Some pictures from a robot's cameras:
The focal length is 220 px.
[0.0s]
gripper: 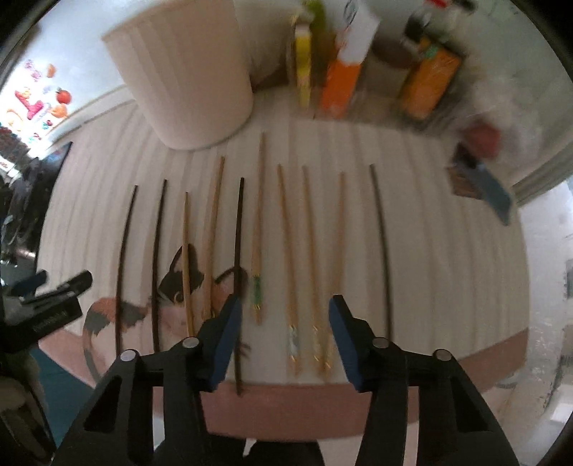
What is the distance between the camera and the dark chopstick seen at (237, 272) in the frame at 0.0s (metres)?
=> 0.243 metres
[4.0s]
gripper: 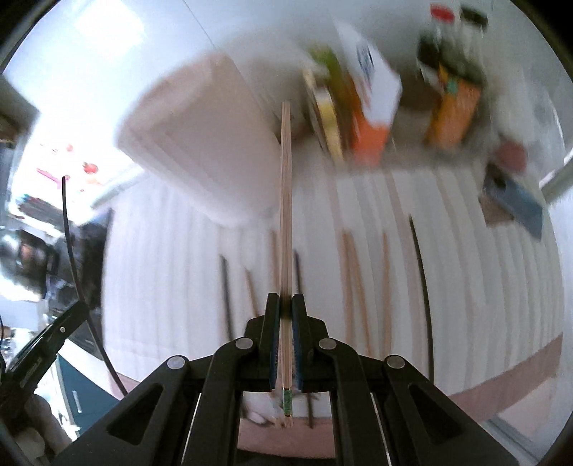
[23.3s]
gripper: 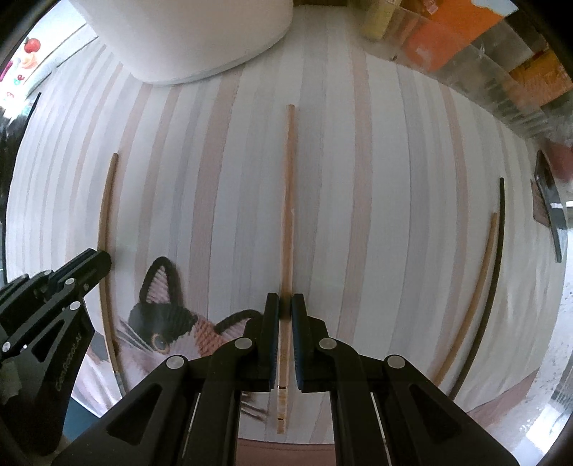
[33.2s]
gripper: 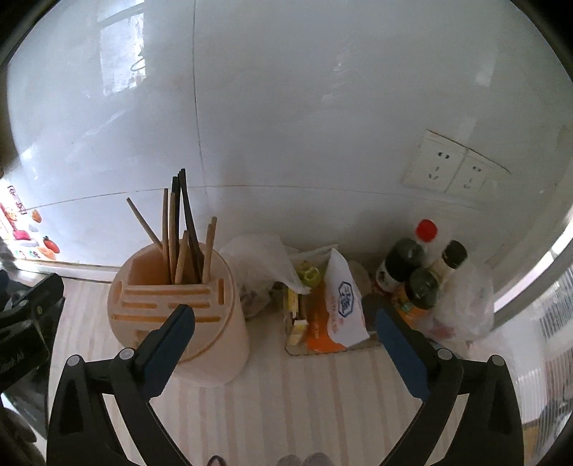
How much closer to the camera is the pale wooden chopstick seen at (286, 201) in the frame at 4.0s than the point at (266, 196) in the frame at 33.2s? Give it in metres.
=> 0.151 metres
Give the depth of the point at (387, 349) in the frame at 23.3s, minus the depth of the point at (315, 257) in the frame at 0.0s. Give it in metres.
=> -0.100 metres
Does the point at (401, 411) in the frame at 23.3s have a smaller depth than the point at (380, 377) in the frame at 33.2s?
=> Yes
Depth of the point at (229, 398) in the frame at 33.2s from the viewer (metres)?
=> 0.286 metres
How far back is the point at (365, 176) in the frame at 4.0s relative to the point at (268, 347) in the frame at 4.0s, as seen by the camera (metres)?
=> 0.219 metres
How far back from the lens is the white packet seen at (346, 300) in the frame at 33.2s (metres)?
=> 0.258 metres
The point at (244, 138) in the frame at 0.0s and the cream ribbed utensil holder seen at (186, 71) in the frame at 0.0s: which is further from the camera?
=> The point at (244, 138) in the frame at 0.0s
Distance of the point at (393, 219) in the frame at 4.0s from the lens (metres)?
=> 0.272 metres
